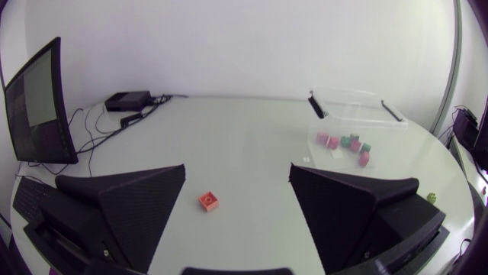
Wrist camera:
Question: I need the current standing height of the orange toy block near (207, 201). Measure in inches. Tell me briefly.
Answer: Its top is 1.0 inches up.

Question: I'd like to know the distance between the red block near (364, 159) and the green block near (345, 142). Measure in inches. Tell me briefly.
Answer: I'd say 4.8 inches.

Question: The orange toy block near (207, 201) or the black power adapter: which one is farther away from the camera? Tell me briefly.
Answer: That would be the black power adapter.

